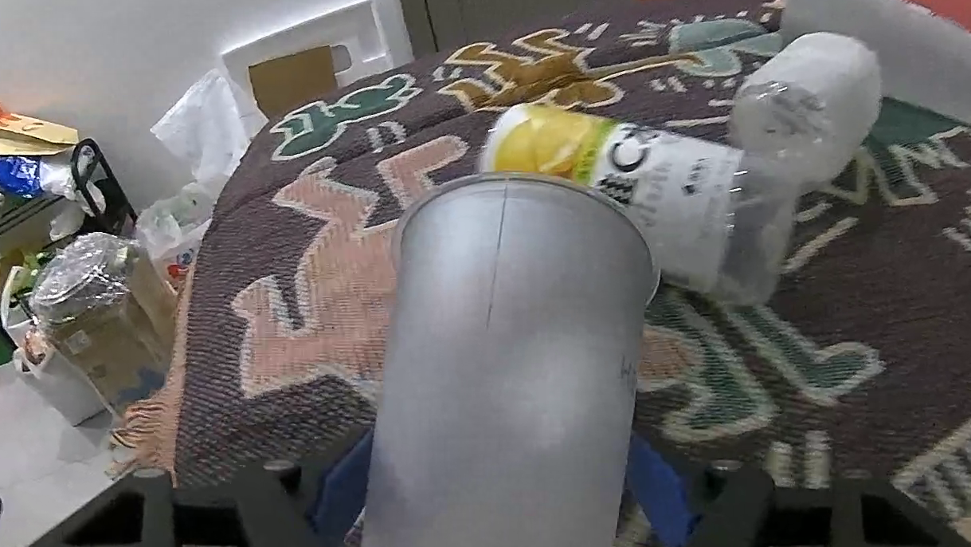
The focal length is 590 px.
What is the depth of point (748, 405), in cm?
20.0
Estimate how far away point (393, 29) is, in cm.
155.3
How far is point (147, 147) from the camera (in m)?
1.487
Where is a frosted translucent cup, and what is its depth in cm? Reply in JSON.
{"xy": [937, 67], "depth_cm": 29.3}
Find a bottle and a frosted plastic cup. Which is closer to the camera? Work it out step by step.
Bottle: pixel (711, 207), depth: about 20.4 cm
Frosted plastic cup: pixel (526, 283), depth: about 13.7 cm
Depths: 13.7 < 20.4
Answer: frosted plastic cup
